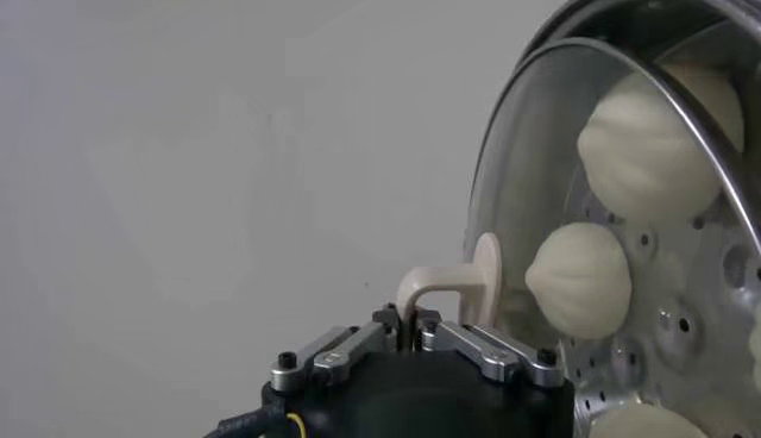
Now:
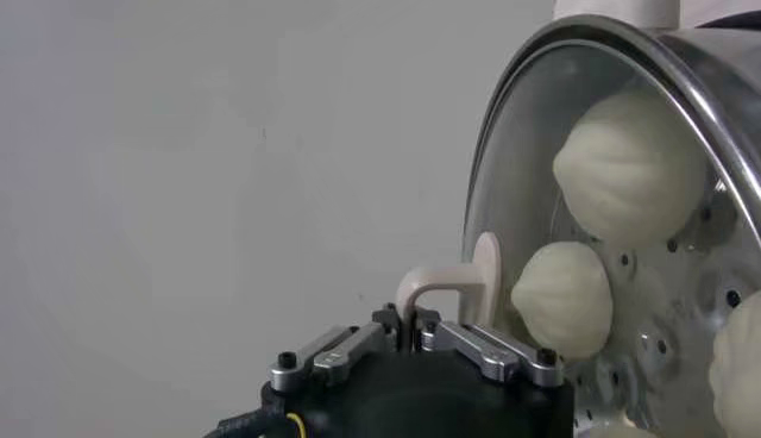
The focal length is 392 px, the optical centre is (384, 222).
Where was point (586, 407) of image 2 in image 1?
[599, 388]
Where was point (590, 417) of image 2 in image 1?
[603, 398]
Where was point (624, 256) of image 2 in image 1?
[644, 236]
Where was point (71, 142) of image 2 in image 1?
[78, 131]
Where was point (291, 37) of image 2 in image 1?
[299, 26]
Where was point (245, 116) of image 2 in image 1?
[252, 105]
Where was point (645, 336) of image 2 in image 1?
[665, 314]
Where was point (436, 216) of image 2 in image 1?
[444, 205]
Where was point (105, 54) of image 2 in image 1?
[111, 42]
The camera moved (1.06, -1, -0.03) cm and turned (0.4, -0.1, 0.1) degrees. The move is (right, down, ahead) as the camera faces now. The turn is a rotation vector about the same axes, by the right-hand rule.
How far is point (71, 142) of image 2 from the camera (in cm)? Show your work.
Match in image 1: (78, 131)
Lens distortion: small
Corrected for the turn = (78, 131) rotated by (-0.4, 0.1, -0.1) degrees = (79, 135)
Disparity in x = 79 - 71 = 8 px, too small to triangulate
Depth by eye ≈ 53.6 cm
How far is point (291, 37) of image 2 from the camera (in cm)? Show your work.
Match in image 1: (299, 26)
Lens distortion: small
Corrected for the turn = (299, 26) rotated by (-0.4, 0.1, -0.1) degrees = (300, 30)
Disparity in x = 300 - 291 = 9 px, too small to triangulate
Depth by eye ≈ 51.8 cm
